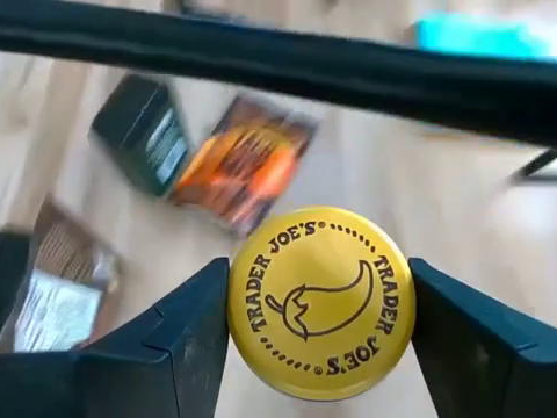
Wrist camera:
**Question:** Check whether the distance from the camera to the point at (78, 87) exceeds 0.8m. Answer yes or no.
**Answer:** No.

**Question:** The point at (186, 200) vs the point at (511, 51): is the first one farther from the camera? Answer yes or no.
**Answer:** No.

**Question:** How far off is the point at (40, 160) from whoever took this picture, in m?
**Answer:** 0.308

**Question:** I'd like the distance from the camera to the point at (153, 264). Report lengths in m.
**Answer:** 0.282

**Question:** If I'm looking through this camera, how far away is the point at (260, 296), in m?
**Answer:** 0.091

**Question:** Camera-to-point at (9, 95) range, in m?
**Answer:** 0.331

